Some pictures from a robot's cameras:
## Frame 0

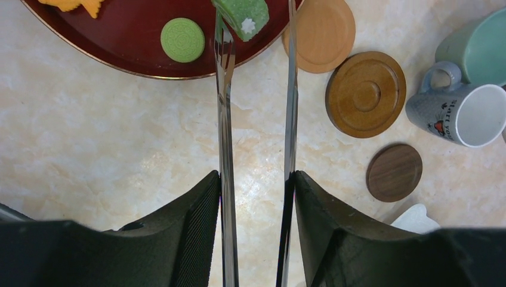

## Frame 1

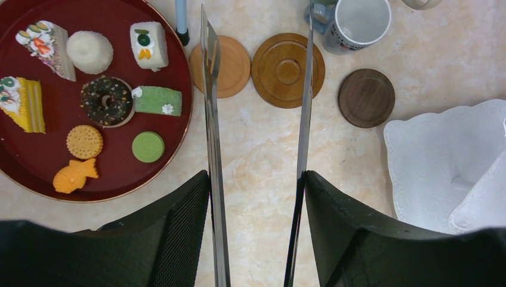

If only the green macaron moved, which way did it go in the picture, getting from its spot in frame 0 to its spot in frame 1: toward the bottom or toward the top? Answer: toward the bottom
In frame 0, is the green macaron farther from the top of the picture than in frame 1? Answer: no
